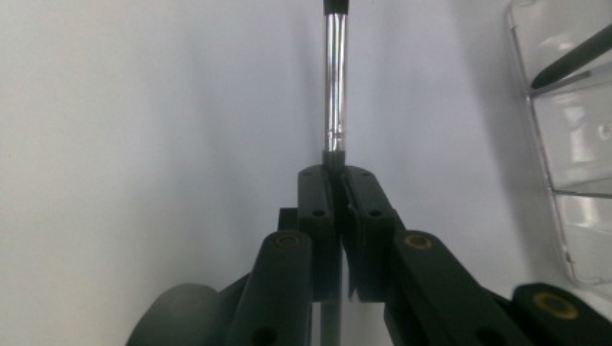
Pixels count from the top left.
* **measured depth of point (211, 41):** 6 in
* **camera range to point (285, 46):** 5 in
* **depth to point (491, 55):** 5 in
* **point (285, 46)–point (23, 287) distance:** 7 in
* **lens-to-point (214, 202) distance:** 6 in
